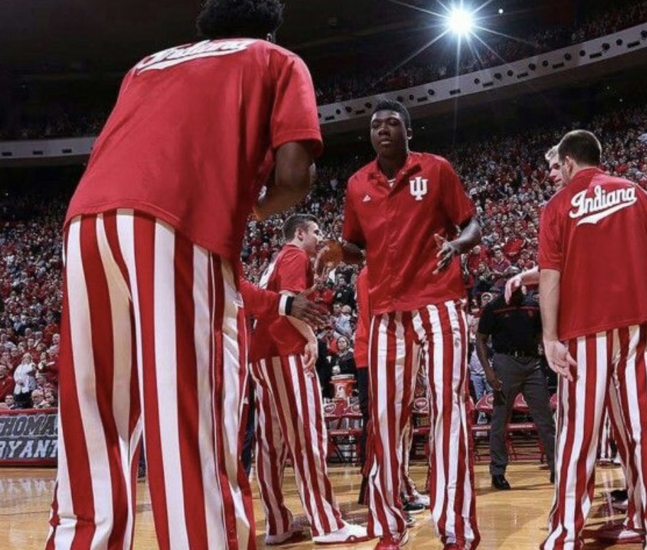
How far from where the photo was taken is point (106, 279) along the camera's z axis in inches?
70.3

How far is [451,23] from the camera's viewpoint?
2420 cm

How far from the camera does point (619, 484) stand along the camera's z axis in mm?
6512

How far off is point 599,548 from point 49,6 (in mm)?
23015

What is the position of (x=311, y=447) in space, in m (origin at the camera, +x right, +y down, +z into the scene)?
(-0.06, 0.93, 4.43)

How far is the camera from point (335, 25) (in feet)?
82.3

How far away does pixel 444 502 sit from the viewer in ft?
11.4

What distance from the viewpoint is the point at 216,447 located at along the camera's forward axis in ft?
5.60

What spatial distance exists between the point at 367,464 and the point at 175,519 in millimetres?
3669

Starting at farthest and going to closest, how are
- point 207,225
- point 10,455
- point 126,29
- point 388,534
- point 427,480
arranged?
point 126,29, point 10,455, point 427,480, point 388,534, point 207,225

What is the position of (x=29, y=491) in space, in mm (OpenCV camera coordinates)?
(-2831, 2085, 7859)

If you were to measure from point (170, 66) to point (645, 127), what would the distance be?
20402mm

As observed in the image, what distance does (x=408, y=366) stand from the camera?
3.69 meters

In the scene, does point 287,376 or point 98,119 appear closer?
point 287,376

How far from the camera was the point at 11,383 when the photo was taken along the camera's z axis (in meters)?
14.3

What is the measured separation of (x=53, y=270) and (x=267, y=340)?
20.0m

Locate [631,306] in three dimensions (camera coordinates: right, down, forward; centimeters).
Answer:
(128, 13, 341)

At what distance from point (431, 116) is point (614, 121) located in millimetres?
5339

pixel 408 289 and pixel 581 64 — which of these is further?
pixel 581 64

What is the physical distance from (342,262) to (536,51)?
19.9 meters

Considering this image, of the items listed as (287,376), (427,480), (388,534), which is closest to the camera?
(388,534)

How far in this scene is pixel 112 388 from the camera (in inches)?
71.0

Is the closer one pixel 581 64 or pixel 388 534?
pixel 388 534
